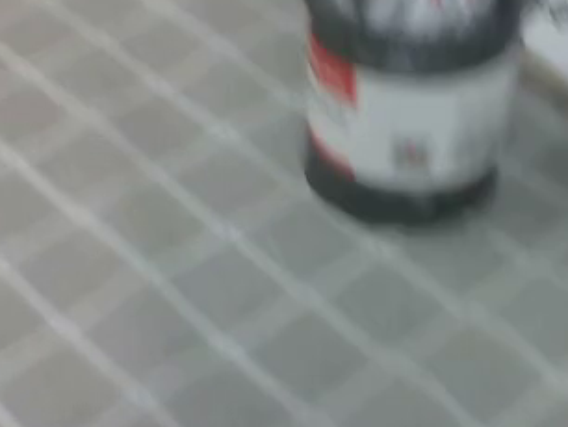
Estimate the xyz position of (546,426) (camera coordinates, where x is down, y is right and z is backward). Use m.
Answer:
(0.076, 0.093, -0.392)

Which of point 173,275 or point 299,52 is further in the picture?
point 299,52

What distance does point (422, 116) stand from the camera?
42.4 cm

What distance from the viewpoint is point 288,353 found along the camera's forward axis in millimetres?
422

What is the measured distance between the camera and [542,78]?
0.537 m

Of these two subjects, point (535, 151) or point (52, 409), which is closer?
point (52, 409)

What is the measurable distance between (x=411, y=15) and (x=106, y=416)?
0.186 m

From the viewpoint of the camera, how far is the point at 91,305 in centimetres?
44.5

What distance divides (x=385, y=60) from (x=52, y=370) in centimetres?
16.9

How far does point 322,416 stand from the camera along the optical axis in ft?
1.312

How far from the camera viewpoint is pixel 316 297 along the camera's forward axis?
1.451 ft

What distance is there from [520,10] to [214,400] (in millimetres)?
185

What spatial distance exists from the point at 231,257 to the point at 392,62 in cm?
10.6

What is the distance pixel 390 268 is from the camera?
45.2cm

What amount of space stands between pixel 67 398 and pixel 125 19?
0.791ft

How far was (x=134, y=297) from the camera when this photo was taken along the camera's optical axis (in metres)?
0.447

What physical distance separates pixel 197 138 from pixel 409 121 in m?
0.125

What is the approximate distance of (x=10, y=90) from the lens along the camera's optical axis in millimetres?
548

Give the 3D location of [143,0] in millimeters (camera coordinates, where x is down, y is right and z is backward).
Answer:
(-110, -72, -598)

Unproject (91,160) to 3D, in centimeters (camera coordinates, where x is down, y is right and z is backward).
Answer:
(-2.3, -8.5, -50.9)

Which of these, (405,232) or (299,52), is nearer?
(405,232)
